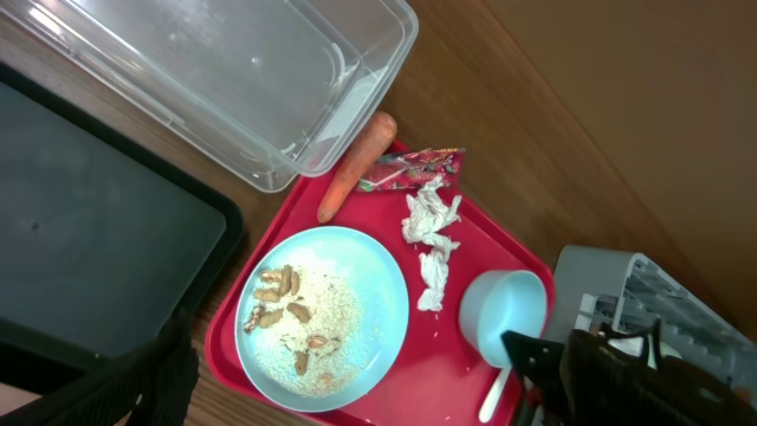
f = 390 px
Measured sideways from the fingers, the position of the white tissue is 6.2 cm to the right.
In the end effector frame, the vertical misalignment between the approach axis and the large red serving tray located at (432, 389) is 32.5 cm down.
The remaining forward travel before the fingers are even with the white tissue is 33.2 cm.
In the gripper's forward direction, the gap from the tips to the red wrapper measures 34.2 cm.
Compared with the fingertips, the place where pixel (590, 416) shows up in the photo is lower.
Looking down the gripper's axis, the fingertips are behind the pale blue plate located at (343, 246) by 27.9 cm.
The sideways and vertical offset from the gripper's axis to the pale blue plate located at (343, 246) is 3.8 cm to the left and 13.7 cm down.
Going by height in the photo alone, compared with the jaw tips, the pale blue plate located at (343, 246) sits higher.
